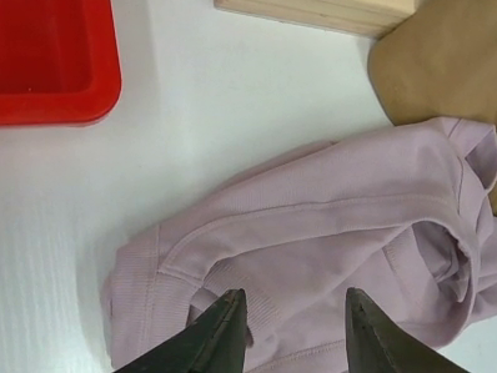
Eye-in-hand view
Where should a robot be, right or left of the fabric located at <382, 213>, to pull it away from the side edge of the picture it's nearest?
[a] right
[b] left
b
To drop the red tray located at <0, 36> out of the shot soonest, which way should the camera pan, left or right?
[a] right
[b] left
a
